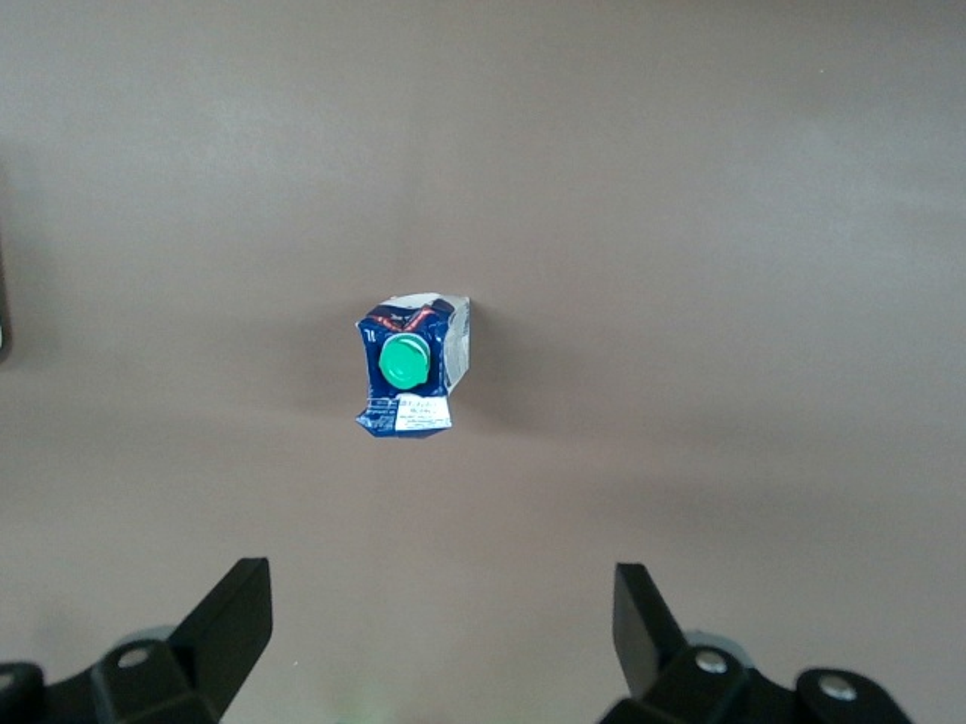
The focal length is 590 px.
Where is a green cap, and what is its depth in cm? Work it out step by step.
Position in the image: (403, 358)
Opposite edges: (404, 334), (404, 389)
Apparent size = 389 - 334 = 55 px
True size: about 3.5 cm
Depth = focal length * true size / apparent size = 590 * 3.5 / 55 = 37.5 cm
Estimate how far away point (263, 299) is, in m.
0.560
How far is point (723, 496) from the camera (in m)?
0.588
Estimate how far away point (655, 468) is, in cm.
58.3
